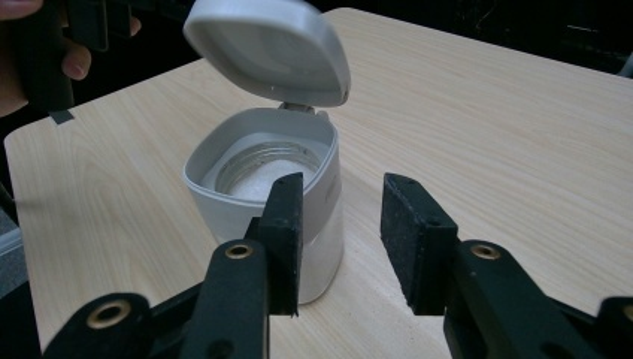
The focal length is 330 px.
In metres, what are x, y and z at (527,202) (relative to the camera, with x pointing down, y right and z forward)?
(0.019, 0.171, 0.261)

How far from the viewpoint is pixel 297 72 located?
19.4 centimetres

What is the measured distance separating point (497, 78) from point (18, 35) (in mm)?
451

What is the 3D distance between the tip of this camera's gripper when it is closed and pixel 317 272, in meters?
0.100

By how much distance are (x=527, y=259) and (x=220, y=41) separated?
245mm

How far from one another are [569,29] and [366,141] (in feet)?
6.110

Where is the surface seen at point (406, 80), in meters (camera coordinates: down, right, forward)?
(-0.128, 0.117, 0.418)

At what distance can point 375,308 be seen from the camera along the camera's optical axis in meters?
0.209

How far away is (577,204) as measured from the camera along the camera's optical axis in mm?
255

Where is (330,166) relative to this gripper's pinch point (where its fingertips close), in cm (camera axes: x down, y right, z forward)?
(-1.3, -0.1, 5.0)

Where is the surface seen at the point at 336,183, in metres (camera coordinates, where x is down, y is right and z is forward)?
(0.002, 0.012, 0.181)

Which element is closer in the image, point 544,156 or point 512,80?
point 544,156

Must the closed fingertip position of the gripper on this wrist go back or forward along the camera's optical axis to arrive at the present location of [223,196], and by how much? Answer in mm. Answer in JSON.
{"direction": "forward", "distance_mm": 36}

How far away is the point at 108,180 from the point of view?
324 mm

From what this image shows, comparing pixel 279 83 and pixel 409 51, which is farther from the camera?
pixel 409 51

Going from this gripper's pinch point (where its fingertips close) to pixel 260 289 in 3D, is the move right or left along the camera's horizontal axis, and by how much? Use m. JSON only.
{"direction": "left", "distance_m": 0.019}

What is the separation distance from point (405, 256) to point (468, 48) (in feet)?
1.594

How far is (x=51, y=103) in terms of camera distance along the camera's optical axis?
203 mm

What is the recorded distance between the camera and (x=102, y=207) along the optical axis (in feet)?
0.977

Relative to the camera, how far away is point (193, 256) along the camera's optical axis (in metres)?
0.250

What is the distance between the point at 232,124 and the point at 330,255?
10.0cm

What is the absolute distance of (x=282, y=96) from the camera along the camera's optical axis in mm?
203

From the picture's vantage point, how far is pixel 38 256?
263 millimetres

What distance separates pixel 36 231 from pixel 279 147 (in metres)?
0.245

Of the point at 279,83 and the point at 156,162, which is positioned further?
the point at 156,162

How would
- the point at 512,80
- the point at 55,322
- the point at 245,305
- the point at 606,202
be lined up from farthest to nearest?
the point at 512,80
the point at 606,202
the point at 55,322
the point at 245,305

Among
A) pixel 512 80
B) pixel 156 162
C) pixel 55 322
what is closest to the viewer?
pixel 55 322
